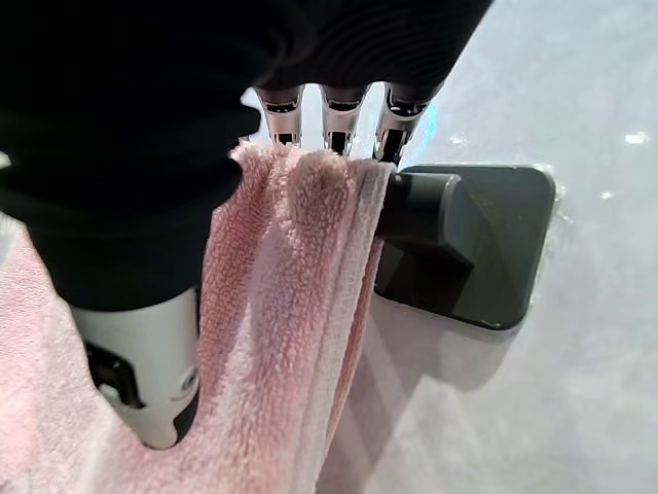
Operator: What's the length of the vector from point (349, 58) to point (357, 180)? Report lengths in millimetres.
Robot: Just about 39 millimetres.
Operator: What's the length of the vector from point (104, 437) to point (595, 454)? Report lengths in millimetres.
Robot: Just about 205 millimetres.
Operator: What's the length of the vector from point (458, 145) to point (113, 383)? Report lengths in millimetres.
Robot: Just about 218 millimetres.
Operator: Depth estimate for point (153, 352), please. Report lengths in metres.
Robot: I'd say 0.069 metres.
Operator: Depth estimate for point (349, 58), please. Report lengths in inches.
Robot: Depth: 3.0 inches.
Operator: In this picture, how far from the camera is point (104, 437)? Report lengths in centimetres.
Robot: It's about 12.9 centimetres away.
